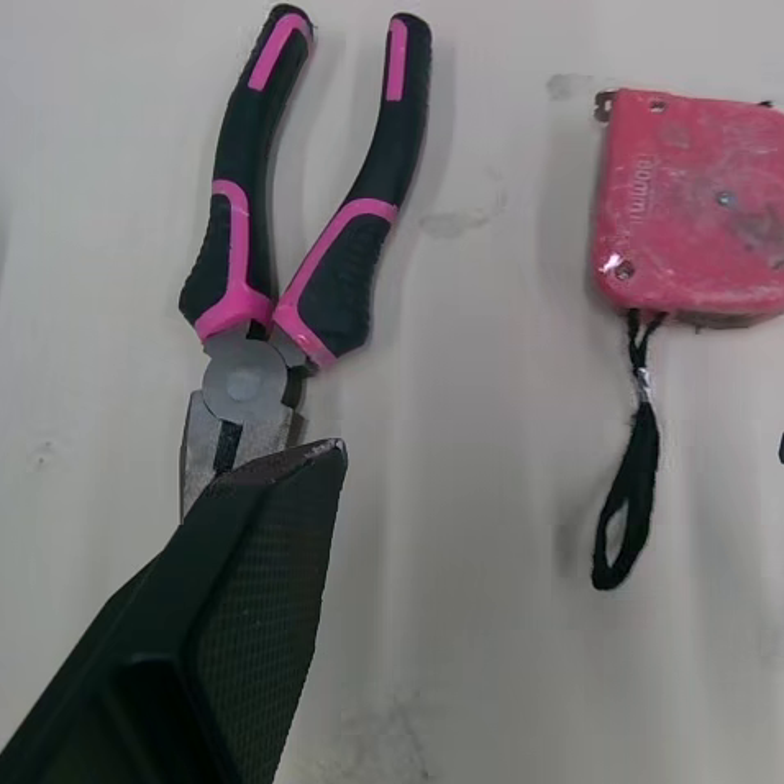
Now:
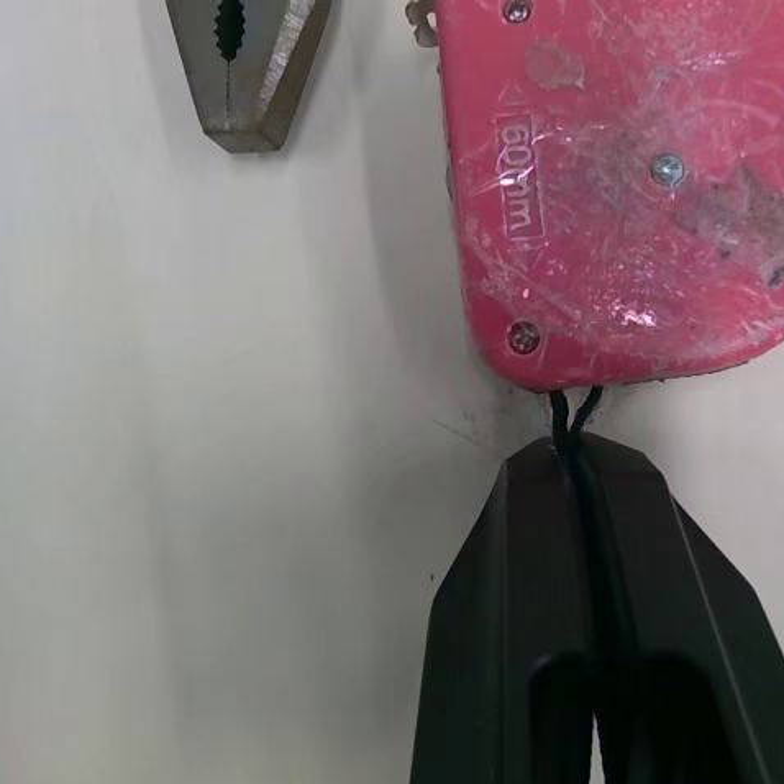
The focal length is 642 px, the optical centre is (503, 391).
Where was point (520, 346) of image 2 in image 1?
moved
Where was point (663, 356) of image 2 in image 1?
moved
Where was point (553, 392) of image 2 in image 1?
on the gripper
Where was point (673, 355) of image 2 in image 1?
moved
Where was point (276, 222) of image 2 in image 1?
hidden
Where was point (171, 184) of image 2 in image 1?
hidden
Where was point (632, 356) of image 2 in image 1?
moved
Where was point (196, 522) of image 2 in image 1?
out of view
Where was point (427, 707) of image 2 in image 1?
on the gripper
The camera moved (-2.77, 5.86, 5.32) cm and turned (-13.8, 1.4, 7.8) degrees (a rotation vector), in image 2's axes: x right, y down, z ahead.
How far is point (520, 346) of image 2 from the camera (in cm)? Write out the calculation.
Same point in image 1: it moved, so can't triangulate
Depth ~ 8.5 cm
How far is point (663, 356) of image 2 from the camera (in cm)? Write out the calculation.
Same point in image 1: it moved, so can't triangulate
Depth ~ 8.5 cm
